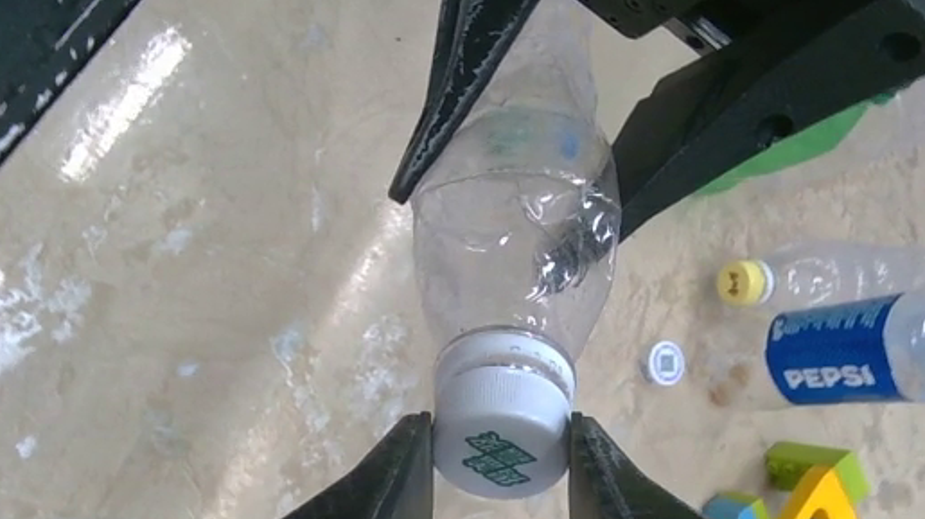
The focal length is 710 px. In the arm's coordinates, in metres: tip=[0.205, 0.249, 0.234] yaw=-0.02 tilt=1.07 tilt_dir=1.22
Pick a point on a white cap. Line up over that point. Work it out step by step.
White cap: pixel (503, 383)
Going straight down, the gripper lands at: (501, 433)
Gap right in the picture ≈ -0.004 m
Gap up in the picture ≈ 0.010 m
Picture right, in the arm's axes = (cos(yaw), sin(yaw)) = (cos(-0.02), sin(-0.02)) = (1.000, -0.020)
Picture up, in the arm's axes = (-sin(yaw), cos(yaw)) = (0.020, 1.000)
Move = gap right × picture right + gap up × picture up = -0.004 × (1.000, -0.020) + 0.010 × (0.020, 1.000) = (-0.004, 0.010) m
New position = tip + move = (0.205, 0.249) + (-0.004, 0.010) = (0.201, 0.259) m
Length of the move = √((-0.004)² + 0.010²) = 0.011 m
Lined up before moving (within 0.02 m)? 0.011 < 0.02, so yes
